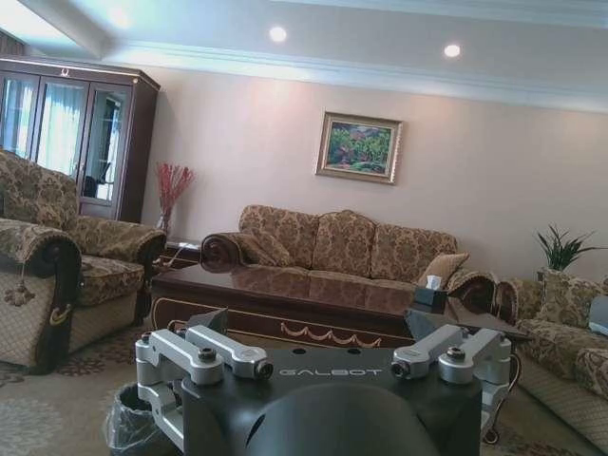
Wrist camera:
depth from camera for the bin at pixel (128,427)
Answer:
Depth: 103.3 cm.
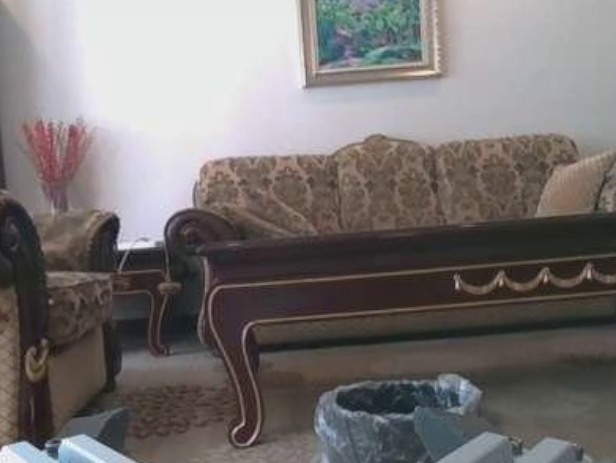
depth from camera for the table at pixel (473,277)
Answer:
Depth: 157.8 cm.
